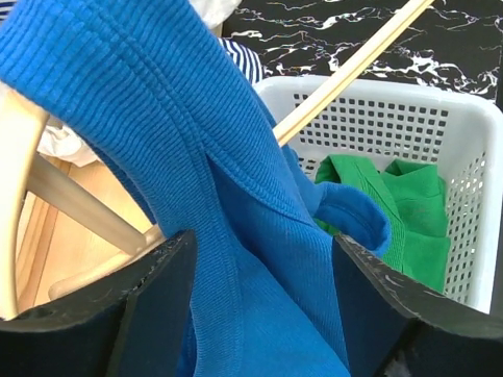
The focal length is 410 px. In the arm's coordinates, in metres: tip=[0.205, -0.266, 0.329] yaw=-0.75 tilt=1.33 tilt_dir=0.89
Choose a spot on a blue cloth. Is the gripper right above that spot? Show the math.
Blue cloth: at (103, 42)
Where the gripper would land: (270, 252)
Error right in the image ≈ -0.012 m
Error up in the image ≈ 0.017 m
Image right, in the arm's axes = (cos(yaw), sin(yaw)) = (cos(-0.75), sin(-0.75)) = (0.732, -0.682)
Image up, in the arm's axes = (-sin(yaw), cos(yaw)) = (0.682, 0.732)
Move = error right × image right + error up × image up = -0.012 × (0.732, -0.682) + 0.017 × (0.682, 0.732) = (0.003, 0.021) m
Goal = tip + move = (0.205, -0.266) + (0.003, 0.021) = (0.208, -0.245) m
Distance to move = √(0.003² + 0.021²) = 0.021 m
Lined up (within 0.02 m)? 0.021 ≥ 0.02, so no
